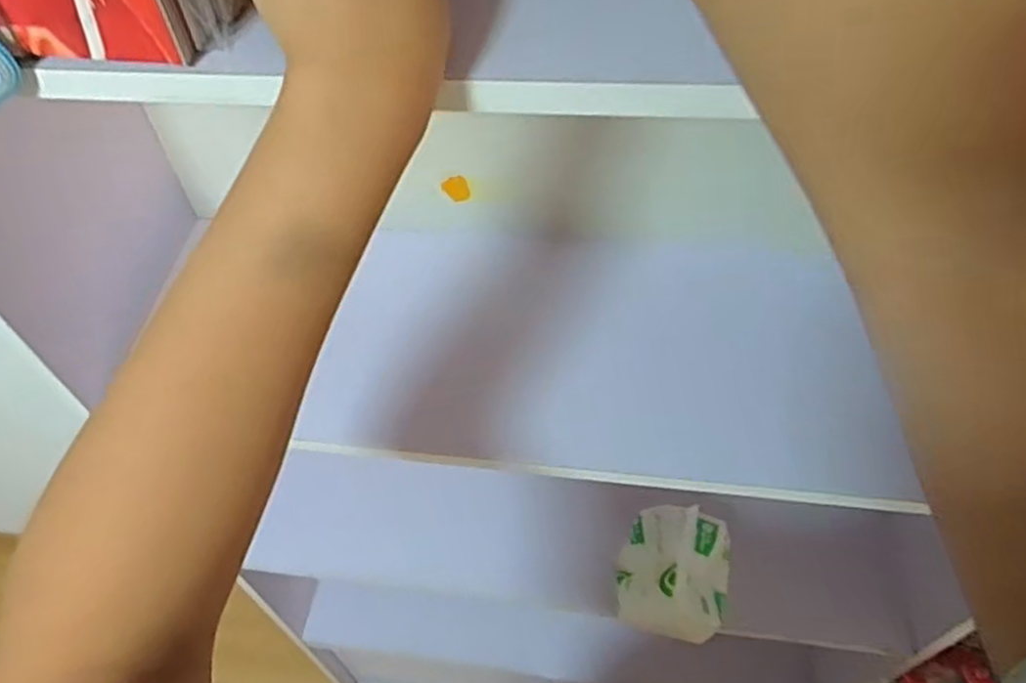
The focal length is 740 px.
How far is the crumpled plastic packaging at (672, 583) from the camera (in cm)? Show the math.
Edges: (674, 505), (675, 639)
Physical span ~ 14.2 cm
Span in pixels = sqrt((675 - 674)**2 + (639 - 505)**2) = 134 px
Depth = focal length * physical span / span in pixels = 740 * 14.2 / 134 = 78.4 cm
